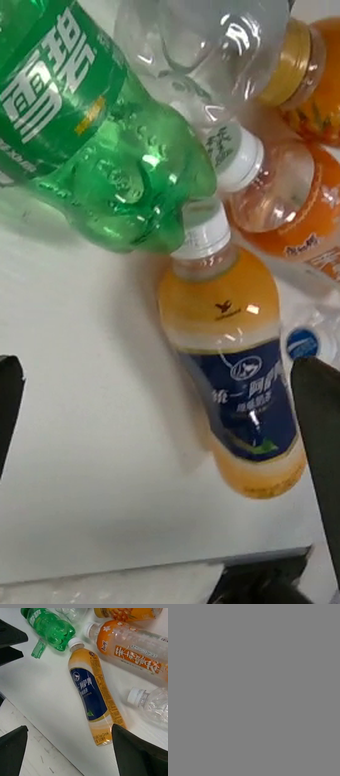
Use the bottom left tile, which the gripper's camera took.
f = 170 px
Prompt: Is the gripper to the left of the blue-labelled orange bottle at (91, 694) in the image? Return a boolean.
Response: true

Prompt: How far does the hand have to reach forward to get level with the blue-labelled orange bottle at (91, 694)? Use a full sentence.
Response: Projected onto the approach axis, the distance from the fingertips to the blue-labelled orange bottle at (91, 694) comes to 12.7 cm.

